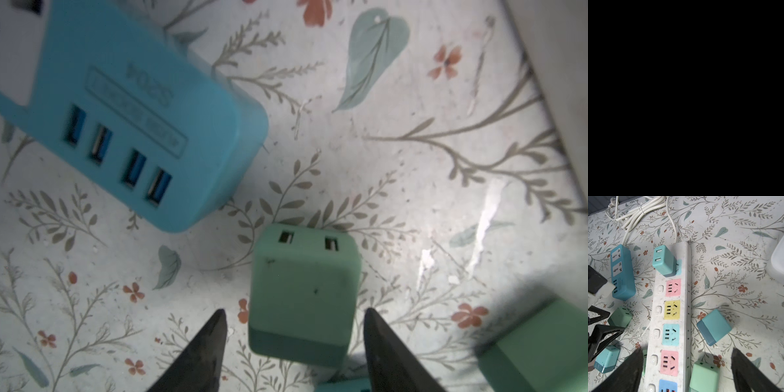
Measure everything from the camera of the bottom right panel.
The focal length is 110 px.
Give the sideways, vertical and forward/back distances from the fingertips to the teal adapter located at (663,261). Spell it out.
Left: four centimetres, up: four centimetres and forward: thirteen centimetres

